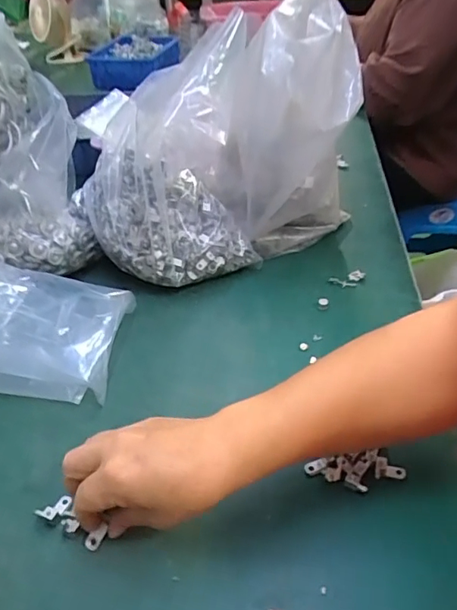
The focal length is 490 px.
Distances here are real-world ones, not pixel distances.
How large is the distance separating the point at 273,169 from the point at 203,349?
0.790ft

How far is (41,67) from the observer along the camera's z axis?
4.950ft

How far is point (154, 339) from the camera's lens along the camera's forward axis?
0.509m

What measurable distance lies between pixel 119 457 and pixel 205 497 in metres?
0.059

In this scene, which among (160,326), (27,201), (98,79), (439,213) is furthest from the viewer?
(98,79)

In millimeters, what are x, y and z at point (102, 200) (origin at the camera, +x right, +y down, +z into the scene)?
(-151, -125, 591)

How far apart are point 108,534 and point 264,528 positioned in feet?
0.365

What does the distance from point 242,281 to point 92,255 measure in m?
0.190

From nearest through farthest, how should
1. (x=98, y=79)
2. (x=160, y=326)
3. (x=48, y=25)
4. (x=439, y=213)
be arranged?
1. (x=160, y=326)
2. (x=439, y=213)
3. (x=98, y=79)
4. (x=48, y=25)

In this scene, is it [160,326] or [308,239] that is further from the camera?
[308,239]

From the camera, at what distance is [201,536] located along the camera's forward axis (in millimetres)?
348

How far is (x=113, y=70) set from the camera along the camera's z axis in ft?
3.850

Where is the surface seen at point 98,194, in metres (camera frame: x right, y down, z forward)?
(-0.158, -0.134, 0.598)

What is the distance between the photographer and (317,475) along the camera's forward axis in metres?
0.379

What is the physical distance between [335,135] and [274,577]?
399 mm

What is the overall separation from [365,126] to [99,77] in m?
0.727

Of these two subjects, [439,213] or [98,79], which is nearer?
[439,213]

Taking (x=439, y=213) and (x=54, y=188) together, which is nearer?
(x=54, y=188)

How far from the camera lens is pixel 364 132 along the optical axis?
2.870ft

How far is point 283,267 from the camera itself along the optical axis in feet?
1.956

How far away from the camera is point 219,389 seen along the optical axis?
47.2 centimetres

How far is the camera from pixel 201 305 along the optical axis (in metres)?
0.549

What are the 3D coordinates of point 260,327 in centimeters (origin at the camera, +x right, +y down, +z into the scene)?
(3.3, 2.4, 51.0)
